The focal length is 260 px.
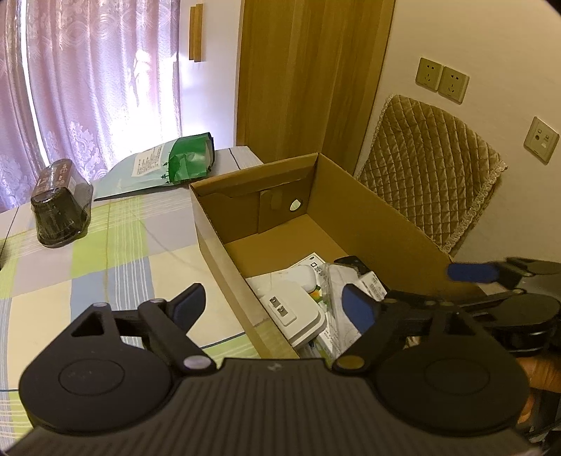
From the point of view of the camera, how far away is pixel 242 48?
0.491m

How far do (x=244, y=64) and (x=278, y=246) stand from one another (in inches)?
16.68

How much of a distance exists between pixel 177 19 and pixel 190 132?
59.5 centimetres

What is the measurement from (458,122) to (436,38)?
0.268m

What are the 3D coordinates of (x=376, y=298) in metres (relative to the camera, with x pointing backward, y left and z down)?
(-0.237, -0.100, 0.073)

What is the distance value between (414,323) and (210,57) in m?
0.835

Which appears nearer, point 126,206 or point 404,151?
point 126,206

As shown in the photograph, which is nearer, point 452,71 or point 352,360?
point 352,360

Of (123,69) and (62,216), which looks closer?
(62,216)

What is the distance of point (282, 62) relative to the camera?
0.561 m

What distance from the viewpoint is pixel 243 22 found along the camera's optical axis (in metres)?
0.447

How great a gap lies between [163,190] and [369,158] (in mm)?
638

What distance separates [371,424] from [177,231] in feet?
1.409

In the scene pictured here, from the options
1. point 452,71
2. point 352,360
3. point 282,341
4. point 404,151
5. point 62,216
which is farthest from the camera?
point 404,151

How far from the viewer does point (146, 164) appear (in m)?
0.494

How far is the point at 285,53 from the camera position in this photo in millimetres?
545

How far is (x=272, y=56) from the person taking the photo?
53.8 cm

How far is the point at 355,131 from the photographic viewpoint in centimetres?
85.0

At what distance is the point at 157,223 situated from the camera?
434mm

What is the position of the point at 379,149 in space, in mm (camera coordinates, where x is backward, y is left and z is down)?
(-762, -333, -237)

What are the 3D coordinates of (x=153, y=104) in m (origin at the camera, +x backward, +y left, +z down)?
(-1.147, 0.630, -0.618)

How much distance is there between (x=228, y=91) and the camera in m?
0.611

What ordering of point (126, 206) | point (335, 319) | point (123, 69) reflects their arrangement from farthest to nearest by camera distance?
point (123, 69), point (126, 206), point (335, 319)
